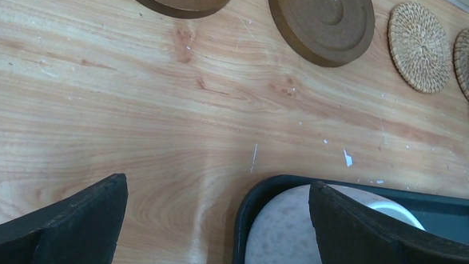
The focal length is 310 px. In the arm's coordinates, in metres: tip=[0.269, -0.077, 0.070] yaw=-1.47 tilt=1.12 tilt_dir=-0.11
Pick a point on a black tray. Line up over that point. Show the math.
Black tray: pixel (443, 215)
Spot straight below the gripper: (180, 191)
Error right in the picture ≈ 0.273 m
Error up in the picture ≈ -0.011 m
Picture right, in the arm's axes = (cos(yaw), sin(yaw)) = (cos(-1.47), sin(-1.47)) = (0.101, -0.995)
Picture up, in the arm's axes = (-sin(yaw), cos(yaw)) = (0.995, 0.101)
Move = error right × picture right + error up × picture up = 0.273 × (0.101, -0.995) + (-0.011) × (0.995, 0.101) = (0.017, -0.273) m
Goal = tip + move = (0.269, -0.077) + (0.017, -0.273) = (0.286, -0.350) m
Length of the move = √(0.017² + (-0.273)²) = 0.274 m
Lined up before the move (within 0.02 m)? 0.274 ≥ 0.02, so no
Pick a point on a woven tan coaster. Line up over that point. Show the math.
Woven tan coaster: pixel (418, 40)
Spot straight below the gripper: (180, 191)
Error right in the picture ≈ 0.244 m
Error up in the picture ≈ 0.167 m
Picture right, in the arm's axes = (cos(yaw), sin(yaw)) = (cos(-1.47), sin(-1.47)) = (0.101, -0.995)
Picture up, in the arm's axes = (-sin(yaw), cos(yaw)) = (0.995, 0.101)
Move = error right × picture right + error up × picture up = 0.244 × (0.101, -0.995) + 0.167 × (0.995, 0.101) = (0.191, -0.226) m
Goal = tip + move = (0.269, -0.077) + (0.191, -0.226) = (0.460, -0.303) m
Length of the move = √(0.191² + (-0.226)²) = 0.296 m
Lined up before the move (within 0.02 m)? 0.296 ≥ 0.02, so no
